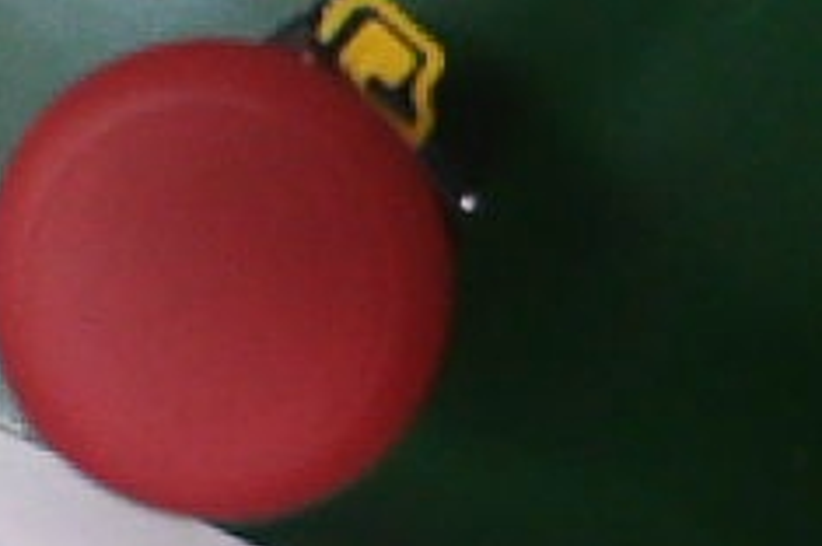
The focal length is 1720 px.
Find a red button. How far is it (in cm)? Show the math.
Pixel: (215, 232)
Opposite edges: (216, 43), (216, 516)
Apparent span = 516 - 43 = 473 px
Actual span ≈ 3.5 cm
Distance = focal length × actual span / apparent span = 1720 × 3.5 / 473 = 12.7 cm
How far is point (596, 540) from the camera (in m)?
0.214
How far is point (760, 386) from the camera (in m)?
0.209
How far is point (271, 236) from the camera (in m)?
0.124
